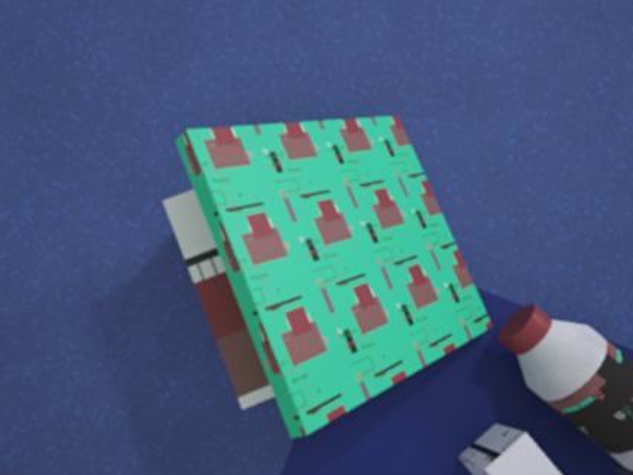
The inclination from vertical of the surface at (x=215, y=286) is 90°.
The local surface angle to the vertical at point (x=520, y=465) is 90°.
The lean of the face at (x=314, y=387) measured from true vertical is 55°.
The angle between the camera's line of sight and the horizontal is 76°.
